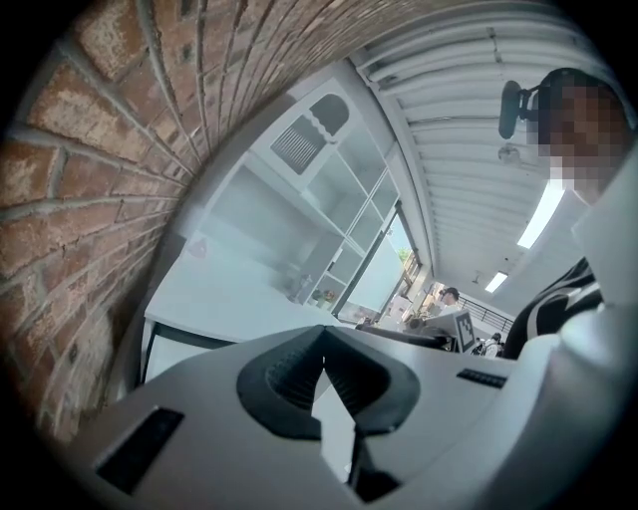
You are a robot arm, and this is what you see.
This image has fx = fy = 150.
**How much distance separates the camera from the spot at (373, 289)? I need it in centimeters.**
About 272.6 centimeters

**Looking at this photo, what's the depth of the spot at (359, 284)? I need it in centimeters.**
About 238.5 centimeters

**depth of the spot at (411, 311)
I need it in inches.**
About 96.0 inches

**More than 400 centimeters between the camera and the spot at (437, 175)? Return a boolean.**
False

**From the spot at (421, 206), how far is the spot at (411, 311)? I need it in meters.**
About 1.883 meters

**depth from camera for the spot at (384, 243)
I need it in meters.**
About 2.447 meters

